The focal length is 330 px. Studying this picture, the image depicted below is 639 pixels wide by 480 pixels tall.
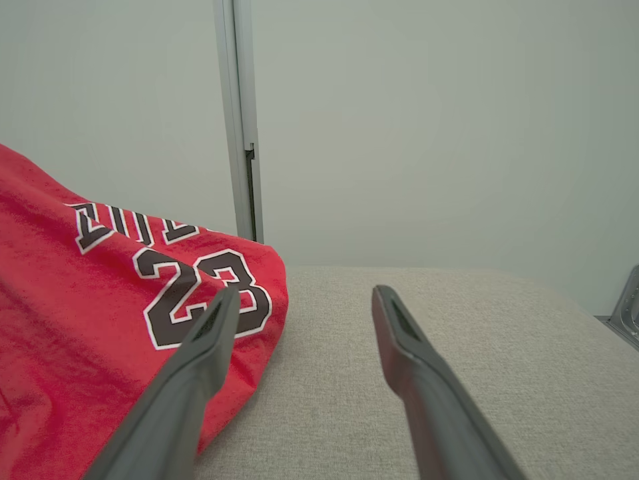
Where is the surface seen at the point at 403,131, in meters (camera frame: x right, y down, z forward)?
(0.181, -0.237, 0.746)

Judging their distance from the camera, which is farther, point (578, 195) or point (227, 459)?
point (578, 195)

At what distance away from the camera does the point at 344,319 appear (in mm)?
353

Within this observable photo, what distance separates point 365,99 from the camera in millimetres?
723

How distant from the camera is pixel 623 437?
0.767 feet

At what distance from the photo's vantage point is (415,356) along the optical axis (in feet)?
0.25

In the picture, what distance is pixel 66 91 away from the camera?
700 millimetres

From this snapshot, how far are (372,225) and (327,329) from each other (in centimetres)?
51.9

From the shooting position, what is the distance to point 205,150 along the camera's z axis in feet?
2.48

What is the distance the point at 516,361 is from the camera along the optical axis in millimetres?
306

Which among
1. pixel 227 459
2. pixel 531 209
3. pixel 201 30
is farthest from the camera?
pixel 531 209

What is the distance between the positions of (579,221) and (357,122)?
1.940 ft

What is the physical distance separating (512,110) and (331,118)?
0.38 metres

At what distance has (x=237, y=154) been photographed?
76.0cm

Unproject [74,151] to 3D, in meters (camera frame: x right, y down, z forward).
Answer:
(-0.579, -0.211, 0.746)

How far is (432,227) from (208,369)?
0.81 metres

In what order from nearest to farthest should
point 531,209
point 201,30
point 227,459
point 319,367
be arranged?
point 227,459
point 319,367
point 201,30
point 531,209

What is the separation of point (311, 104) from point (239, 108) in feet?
0.51

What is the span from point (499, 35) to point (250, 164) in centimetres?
57.4

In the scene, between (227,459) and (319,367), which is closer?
(227,459)

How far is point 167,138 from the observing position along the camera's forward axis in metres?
0.74

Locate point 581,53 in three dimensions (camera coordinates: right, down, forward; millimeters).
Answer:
(527, -375, 695)

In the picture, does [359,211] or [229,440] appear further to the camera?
[359,211]
